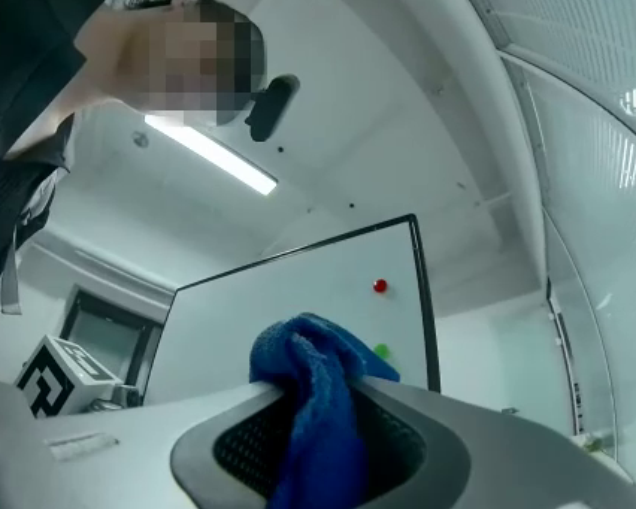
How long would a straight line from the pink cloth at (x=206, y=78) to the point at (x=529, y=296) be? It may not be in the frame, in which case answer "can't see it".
can't see it
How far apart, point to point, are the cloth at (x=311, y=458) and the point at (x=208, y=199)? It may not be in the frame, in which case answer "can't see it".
8ft
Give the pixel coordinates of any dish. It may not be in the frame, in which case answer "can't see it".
can't see it
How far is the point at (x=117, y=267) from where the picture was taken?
6ft
